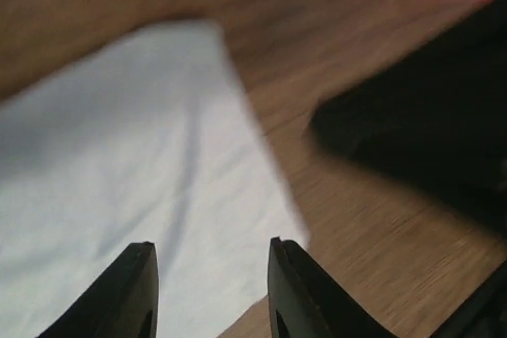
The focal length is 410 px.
Estimate how far the cloth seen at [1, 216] sits to the left or right of the gripper tips. Use mm. Just the number. Use signs: + is left.
73

remaining gripper advance to the cloth? Use mm. Just the number.
40

